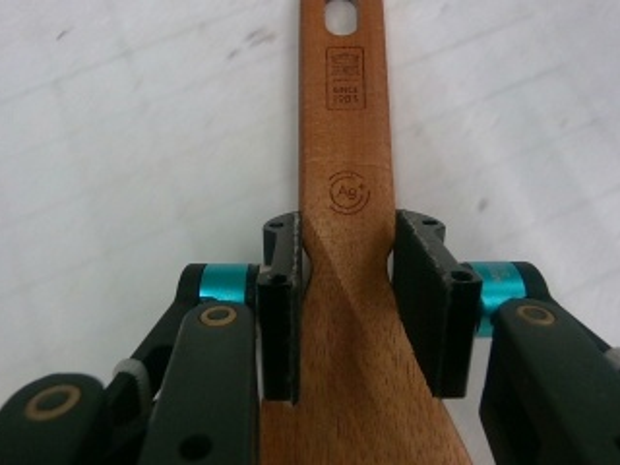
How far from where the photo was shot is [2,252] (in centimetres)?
11.3

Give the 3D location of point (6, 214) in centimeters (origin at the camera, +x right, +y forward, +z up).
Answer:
(-8.4, 11.6, 0.5)

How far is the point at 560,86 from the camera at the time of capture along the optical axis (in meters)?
0.12

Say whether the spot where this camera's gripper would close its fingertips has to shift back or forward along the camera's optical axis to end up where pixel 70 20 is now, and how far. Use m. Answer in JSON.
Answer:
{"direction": "forward", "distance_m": 0.018}

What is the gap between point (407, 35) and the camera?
0.12m

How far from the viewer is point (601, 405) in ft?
0.16

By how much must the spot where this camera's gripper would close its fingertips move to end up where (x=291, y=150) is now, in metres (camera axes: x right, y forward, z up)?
(-0.013, 0.004, 0.029)

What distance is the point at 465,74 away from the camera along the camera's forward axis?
121mm

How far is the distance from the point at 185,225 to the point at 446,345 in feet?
0.24

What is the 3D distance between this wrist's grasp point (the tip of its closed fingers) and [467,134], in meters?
0.05

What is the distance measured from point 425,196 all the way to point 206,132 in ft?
0.21

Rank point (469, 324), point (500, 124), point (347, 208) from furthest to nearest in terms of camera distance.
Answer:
point (500, 124), point (347, 208), point (469, 324)

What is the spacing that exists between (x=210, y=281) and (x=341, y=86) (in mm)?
57

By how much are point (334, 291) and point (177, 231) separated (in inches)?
1.90

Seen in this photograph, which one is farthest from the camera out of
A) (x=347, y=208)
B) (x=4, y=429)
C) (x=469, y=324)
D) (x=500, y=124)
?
(x=500, y=124)

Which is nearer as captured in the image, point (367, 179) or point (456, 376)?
point (456, 376)

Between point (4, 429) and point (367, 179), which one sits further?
point (367, 179)

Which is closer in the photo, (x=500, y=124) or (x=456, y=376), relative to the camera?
(x=456, y=376)

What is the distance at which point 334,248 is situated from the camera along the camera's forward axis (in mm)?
91

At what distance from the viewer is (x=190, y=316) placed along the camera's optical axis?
6.5 centimetres

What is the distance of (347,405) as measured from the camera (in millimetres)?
85

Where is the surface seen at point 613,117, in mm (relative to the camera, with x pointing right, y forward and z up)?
(84, 116, 32)

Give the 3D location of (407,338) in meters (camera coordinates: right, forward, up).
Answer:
(0.020, 0.088, -0.022)

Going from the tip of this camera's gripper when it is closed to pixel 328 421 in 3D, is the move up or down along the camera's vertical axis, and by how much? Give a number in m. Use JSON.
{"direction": "down", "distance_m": 0.032}

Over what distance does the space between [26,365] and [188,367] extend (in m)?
0.08

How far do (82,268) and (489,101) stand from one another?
0.12 metres

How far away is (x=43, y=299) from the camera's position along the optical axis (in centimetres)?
10.9
